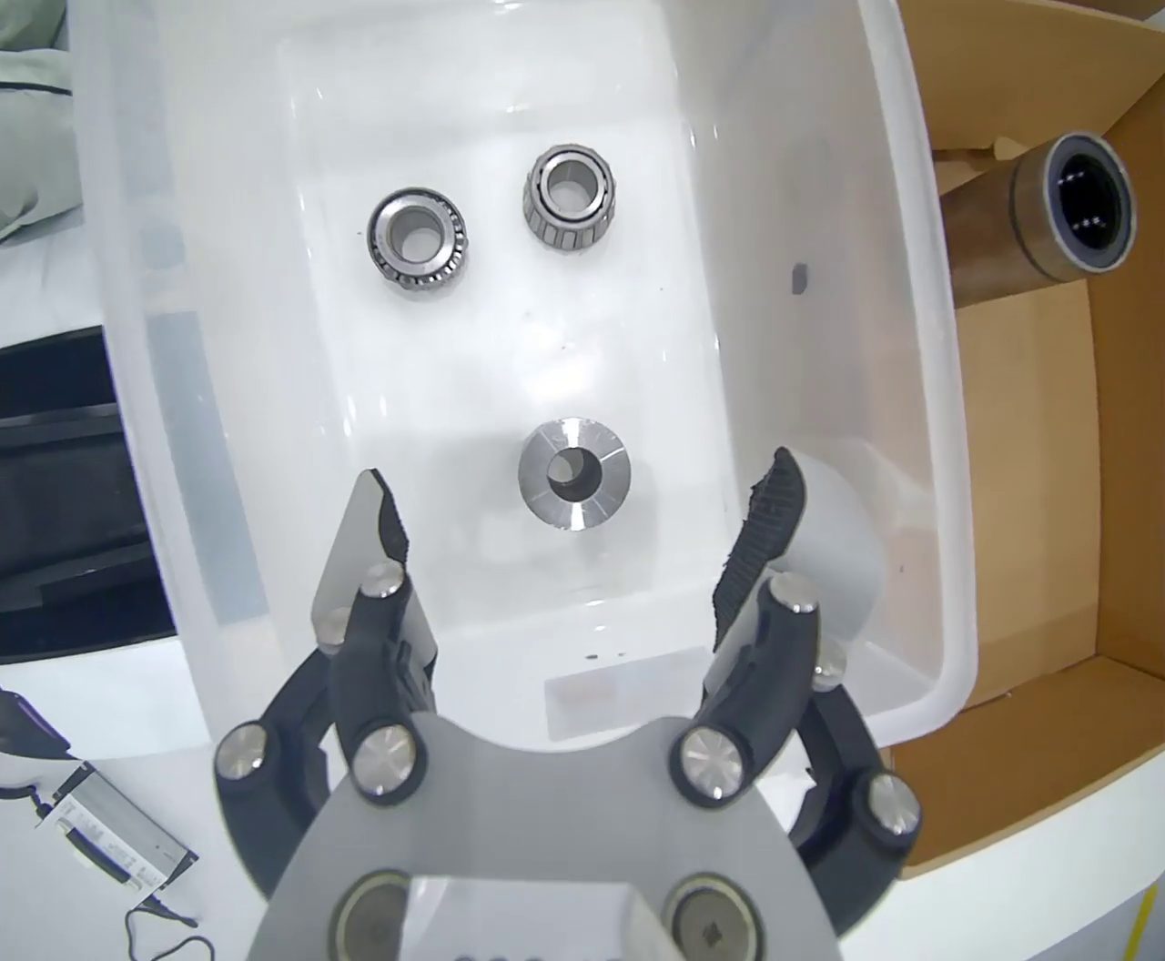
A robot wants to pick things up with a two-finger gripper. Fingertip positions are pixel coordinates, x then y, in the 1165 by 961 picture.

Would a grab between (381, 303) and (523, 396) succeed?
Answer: No

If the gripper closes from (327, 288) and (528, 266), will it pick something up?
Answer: Yes

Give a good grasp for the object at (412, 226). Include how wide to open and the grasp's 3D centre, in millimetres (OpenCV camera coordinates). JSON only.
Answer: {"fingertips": [[362, 288], [485, 208]], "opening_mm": 61, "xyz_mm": [-59, -89, 177]}

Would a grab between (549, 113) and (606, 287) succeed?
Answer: Yes

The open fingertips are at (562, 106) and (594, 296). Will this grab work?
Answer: Yes

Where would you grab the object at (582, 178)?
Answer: [[498, 189], [639, 216]]

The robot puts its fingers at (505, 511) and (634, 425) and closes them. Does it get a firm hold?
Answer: Yes

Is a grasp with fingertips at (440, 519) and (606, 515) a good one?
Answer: No

